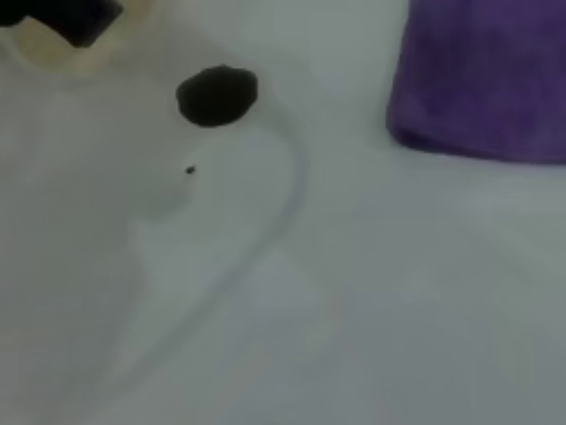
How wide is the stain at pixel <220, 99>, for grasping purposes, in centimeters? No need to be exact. 4 cm
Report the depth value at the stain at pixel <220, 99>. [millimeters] 608 mm
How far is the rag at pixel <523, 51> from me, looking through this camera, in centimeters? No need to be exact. 60 cm
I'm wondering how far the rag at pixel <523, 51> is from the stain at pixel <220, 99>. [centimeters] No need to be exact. 13 cm
